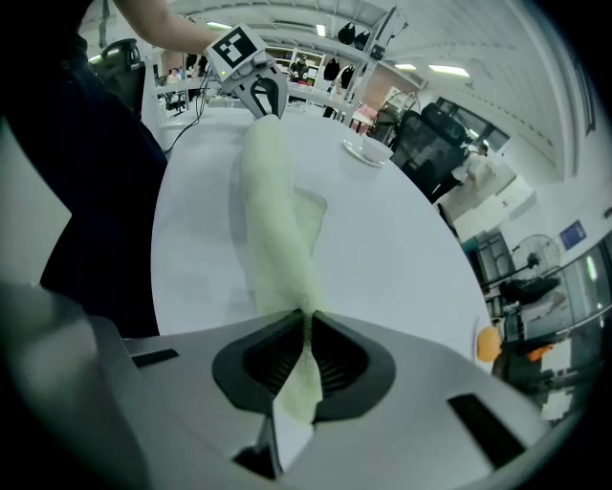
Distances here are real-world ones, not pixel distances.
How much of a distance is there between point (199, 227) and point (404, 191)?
1.594 ft

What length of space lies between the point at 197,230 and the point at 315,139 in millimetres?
395

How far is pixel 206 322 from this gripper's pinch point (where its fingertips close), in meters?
0.109

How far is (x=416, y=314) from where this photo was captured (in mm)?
186

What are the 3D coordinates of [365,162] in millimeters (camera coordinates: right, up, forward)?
(172, 236, 380)

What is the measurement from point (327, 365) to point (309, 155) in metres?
0.376

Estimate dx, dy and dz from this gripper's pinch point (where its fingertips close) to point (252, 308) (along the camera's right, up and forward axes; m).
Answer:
(-0.054, -0.021, 0.038)

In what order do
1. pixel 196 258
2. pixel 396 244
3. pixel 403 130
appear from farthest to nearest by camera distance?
pixel 403 130 → pixel 396 244 → pixel 196 258

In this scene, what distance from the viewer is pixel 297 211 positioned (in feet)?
0.727

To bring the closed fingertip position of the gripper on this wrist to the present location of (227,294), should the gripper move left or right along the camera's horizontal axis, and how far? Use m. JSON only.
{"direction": "left", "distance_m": 0.083}

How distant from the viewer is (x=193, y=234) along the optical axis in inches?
6.41

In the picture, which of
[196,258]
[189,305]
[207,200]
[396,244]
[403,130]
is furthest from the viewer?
[403,130]

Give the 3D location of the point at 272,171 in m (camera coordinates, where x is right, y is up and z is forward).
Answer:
(-0.041, 0.080, 0.152)

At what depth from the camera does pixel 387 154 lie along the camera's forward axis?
0.344 meters

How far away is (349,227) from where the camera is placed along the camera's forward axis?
0.767ft

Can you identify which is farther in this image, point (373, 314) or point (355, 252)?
point (355, 252)

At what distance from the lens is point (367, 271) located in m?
0.202

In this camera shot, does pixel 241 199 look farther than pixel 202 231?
Yes

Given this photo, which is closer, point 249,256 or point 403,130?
point 249,256

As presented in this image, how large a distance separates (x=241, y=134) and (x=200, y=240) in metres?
0.316

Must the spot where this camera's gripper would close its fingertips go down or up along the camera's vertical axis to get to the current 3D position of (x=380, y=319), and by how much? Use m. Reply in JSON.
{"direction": "down", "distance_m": 0.053}

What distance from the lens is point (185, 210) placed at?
0.175m

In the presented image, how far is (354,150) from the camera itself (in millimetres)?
391

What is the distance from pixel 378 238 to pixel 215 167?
0.329 m

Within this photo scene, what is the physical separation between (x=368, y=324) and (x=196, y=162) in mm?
407

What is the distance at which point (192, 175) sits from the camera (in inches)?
8.18

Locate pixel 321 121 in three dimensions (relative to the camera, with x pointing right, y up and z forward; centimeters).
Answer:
(5.7, 49.7, 49.1)
